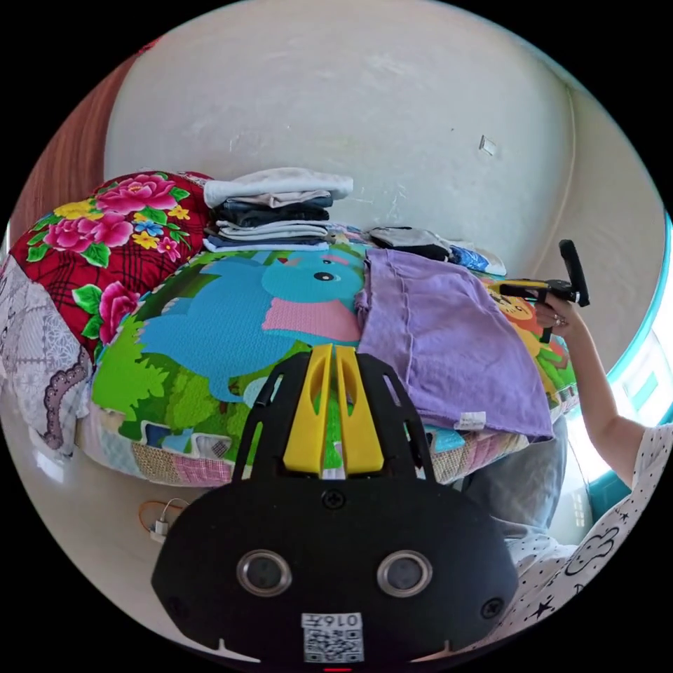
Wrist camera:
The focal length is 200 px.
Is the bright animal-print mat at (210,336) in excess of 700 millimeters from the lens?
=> No.
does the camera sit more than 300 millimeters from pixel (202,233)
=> Yes.
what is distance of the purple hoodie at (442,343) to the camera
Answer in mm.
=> Around 327 millimeters.
